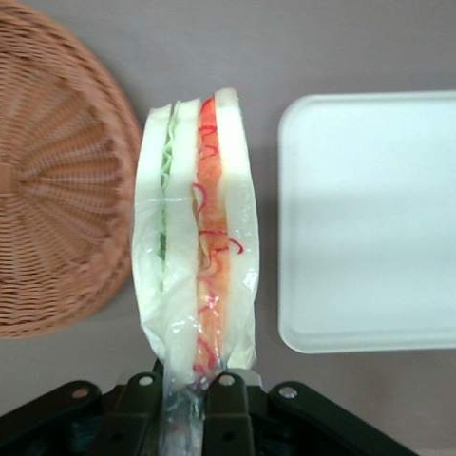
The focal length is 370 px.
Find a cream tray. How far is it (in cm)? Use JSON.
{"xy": [403, 218], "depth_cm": 37.4}
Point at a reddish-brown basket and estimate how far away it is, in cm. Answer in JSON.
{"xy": [9, 172], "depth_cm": 34.6}
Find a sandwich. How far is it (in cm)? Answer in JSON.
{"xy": [196, 247], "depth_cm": 14.0}
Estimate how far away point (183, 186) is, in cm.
15.3
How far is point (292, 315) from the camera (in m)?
0.400
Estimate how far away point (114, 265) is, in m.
0.338
